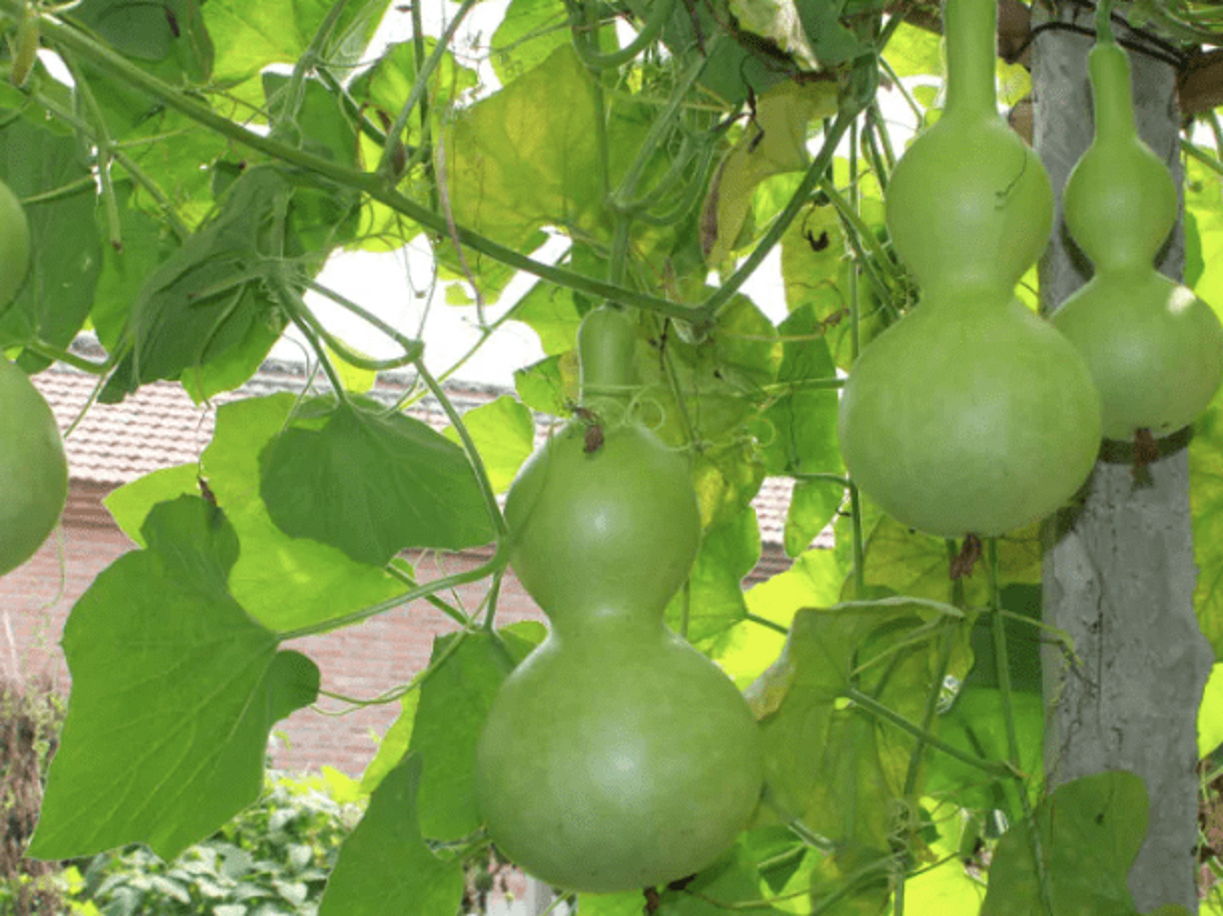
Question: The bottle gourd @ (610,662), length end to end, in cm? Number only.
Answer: 27.1

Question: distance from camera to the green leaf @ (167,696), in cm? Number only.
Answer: 115.9

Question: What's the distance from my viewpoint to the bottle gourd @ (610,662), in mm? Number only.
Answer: 1022

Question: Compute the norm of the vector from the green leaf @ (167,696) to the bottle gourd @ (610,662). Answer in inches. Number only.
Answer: 10.7

